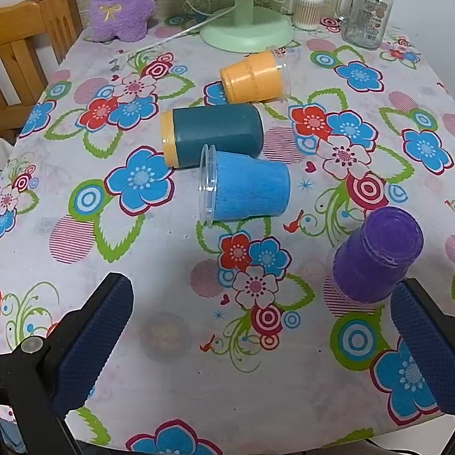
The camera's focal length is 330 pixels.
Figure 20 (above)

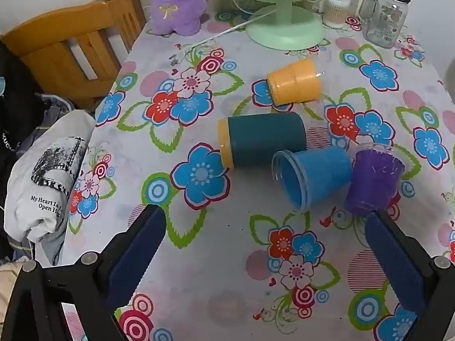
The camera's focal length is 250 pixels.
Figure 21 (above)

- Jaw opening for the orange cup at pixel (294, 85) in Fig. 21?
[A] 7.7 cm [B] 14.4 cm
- [A] 7.7 cm
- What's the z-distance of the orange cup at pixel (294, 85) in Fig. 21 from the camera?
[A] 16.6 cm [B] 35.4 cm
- [B] 35.4 cm
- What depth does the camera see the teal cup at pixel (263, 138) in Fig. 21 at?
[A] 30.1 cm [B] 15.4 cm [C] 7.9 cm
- [A] 30.1 cm
